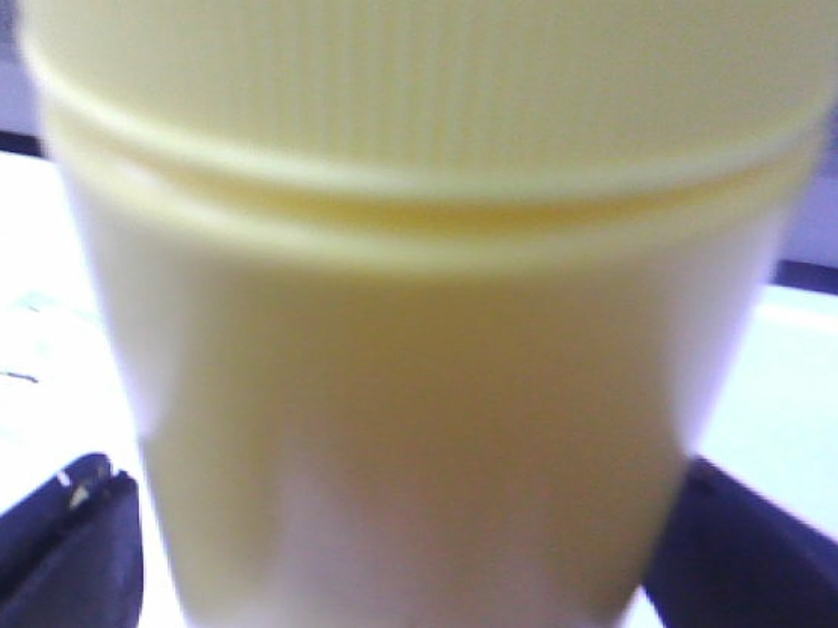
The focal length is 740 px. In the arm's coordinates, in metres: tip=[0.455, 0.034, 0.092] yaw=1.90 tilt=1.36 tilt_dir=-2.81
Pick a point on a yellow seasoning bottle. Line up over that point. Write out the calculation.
Yellow seasoning bottle: at (431, 219)
Where the gripper would land: (383, 500)
Gap right in the picture ≈ 0.007 m
Gap up in the picture ≈ 0.019 m
Picture right, in the arm's axes = (cos(yaw), sin(yaw)) = (cos(1.90), sin(1.90)) = (-0.323, 0.946)
Picture up, in the arm's axes = (-sin(yaw), cos(yaw)) = (-0.946, -0.323)
Move = gap right · picture right + gap up · picture up = 0.007 · (-0.323, 0.946) + 0.019 · (-0.946, -0.323) = (-0.020, 0.000) m
Target = tip + move = (0.455, 0.034) + (-0.020, 0.000) = (0.435, 0.034) m
Distance to move = √((-0.020)² + 0.000²) = 0.02000 m
Lined up to begin with (within 0.02 m)? 0.02000 ≥ 0.02, so no
